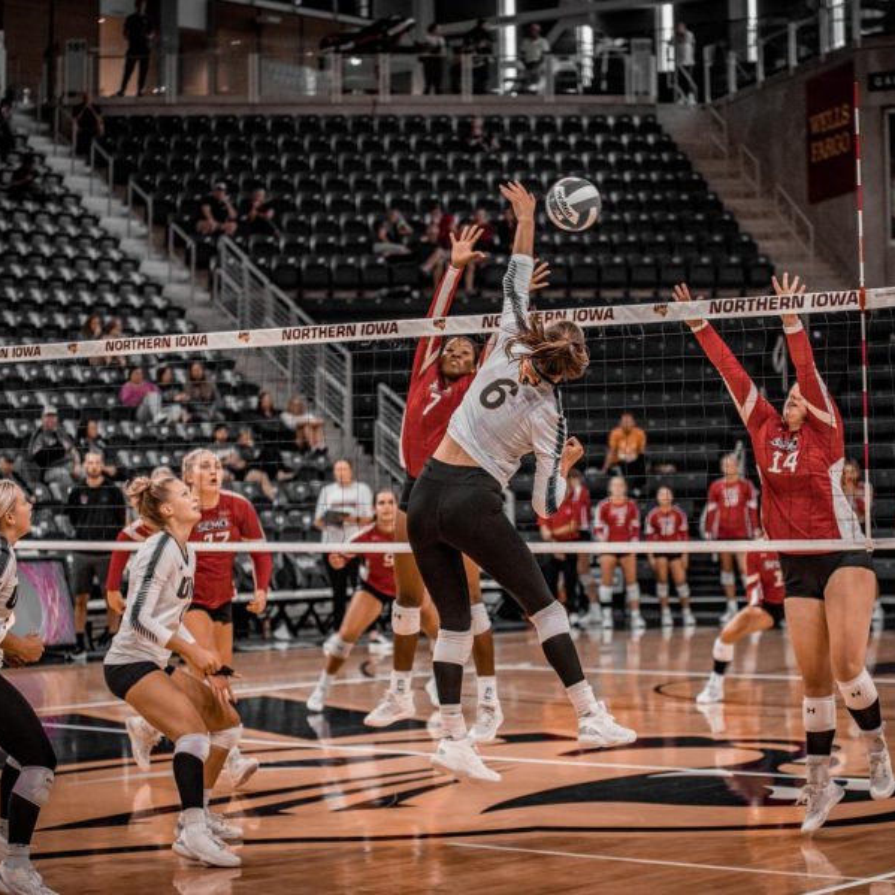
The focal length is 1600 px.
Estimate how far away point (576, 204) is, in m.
7.695
